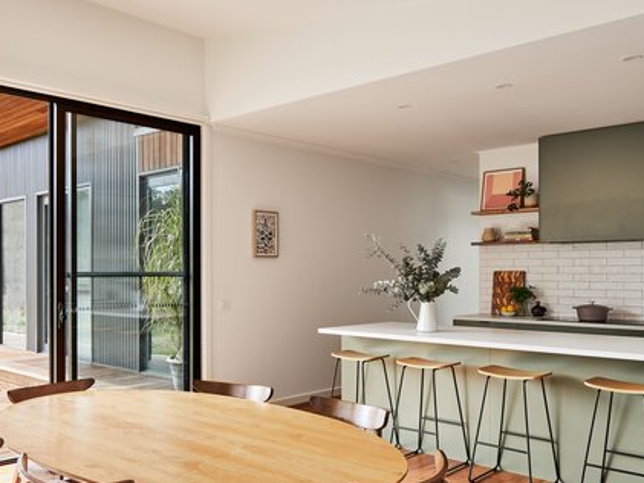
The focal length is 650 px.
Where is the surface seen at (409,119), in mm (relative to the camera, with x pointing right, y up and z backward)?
(715, 1002, -5373)

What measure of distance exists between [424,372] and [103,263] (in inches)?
99.6

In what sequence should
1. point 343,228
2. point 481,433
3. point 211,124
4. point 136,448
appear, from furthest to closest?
1. point 343,228
2. point 211,124
3. point 481,433
4. point 136,448

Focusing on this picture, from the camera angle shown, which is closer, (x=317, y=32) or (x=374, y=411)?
(x=374, y=411)

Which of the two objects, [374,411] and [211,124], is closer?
[374,411]

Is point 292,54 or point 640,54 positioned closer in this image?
point 640,54

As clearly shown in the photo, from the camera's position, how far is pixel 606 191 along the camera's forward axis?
583 centimetres

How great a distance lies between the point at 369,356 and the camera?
15.3 ft

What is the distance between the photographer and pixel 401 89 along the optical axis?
14.6 ft

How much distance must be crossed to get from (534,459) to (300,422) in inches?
91.4

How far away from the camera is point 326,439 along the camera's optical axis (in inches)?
90.1

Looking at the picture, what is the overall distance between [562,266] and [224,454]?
513 cm

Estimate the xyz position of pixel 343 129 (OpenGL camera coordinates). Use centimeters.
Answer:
(18, 99, -569)

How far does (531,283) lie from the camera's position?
666 cm

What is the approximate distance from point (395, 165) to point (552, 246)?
204cm

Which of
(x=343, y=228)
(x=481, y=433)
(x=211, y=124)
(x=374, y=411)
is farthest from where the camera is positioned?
(x=343, y=228)

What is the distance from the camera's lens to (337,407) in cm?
278

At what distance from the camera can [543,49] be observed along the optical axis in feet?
12.0

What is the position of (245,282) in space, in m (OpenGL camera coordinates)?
(-0.70, -0.37, -5.83)

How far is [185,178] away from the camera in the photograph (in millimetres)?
5473

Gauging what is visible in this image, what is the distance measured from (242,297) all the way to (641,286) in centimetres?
360

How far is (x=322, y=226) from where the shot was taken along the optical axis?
6.64m

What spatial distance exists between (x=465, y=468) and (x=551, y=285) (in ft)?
8.96
